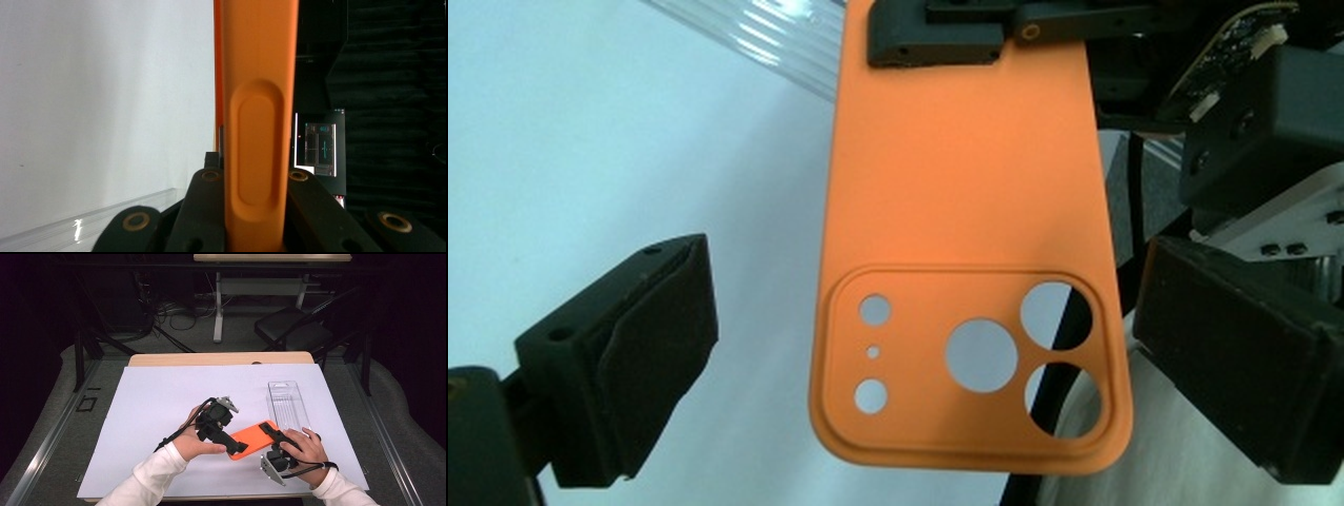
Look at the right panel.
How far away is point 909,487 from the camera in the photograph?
222mm

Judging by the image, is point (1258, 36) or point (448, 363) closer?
point (1258, 36)

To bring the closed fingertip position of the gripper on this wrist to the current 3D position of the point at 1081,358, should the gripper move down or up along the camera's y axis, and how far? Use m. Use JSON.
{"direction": "down", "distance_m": 0.023}

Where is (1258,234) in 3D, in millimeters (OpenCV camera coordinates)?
(99, -5, 124)

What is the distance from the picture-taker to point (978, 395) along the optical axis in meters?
0.103

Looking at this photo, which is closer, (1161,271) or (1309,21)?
(1161,271)

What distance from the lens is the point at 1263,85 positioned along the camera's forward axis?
0.117m

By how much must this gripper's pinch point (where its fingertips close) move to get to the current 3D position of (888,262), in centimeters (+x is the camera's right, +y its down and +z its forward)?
(-1.2, 0.0, 0.4)

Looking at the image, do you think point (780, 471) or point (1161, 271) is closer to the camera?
point (1161, 271)

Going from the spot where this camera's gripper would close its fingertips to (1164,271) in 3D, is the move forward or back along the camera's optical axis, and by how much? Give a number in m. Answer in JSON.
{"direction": "back", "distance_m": 0.025}

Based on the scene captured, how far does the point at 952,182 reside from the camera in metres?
0.122

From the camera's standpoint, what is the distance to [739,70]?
0.885 ft

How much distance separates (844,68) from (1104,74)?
8.3 cm

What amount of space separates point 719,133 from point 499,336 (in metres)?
0.140

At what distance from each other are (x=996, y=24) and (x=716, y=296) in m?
0.177

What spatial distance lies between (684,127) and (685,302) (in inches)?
7.88

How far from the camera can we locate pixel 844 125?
131mm

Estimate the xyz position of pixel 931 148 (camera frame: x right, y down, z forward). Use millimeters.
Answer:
(10, -29, 126)

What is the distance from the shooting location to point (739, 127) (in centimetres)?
25.9

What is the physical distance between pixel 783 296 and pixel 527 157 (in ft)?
0.478

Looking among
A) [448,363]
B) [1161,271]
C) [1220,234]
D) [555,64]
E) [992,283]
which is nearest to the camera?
[1161,271]

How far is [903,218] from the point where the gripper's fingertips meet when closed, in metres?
0.016

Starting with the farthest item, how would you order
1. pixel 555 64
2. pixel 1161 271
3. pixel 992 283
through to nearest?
1. pixel 555 64
2. pixel 992 283
3. pixel 1161 271

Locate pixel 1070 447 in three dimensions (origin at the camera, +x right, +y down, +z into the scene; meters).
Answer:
(0.038, 0.042, 0.098)

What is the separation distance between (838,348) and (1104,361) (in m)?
0.059

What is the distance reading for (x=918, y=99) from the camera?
0.132 m

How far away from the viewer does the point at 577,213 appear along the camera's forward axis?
22.6cm
